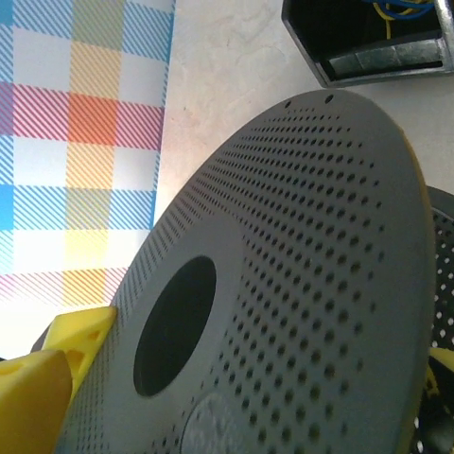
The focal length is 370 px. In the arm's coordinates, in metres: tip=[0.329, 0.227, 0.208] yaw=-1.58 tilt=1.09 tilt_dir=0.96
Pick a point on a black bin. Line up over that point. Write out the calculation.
Black bin: at (379, 57)
Where the gripper would land: right of the image
Gap right in the image ≈ -0.066 m
Gap up in the image ≈ 0.155 m
Image right, in the arm's axes = (cos(yaw), sin(yaw)) = (cos(-1.58), sin(-1.58)) = (-0.009, -1.000)
Image up, in the arm's axes = (-sin(yaw), cos(yaw)) = (1.000, -0.009)
Move = gap right × image right + gap up × image up = -0.066 × (-0.009, -1.000) + 0.155 × (1.000, -0.009) = (0.156, 0.065) m
Goal = tip + move = (0.329, 0.227) + (0.156, 0.065) = (0.485, 0.292) m
Distance to move = √(0.156² + 0.065²) = 0.169 m
Lined up before moving (within 0.02 m)? 0.169 ≥ 0.02, so no
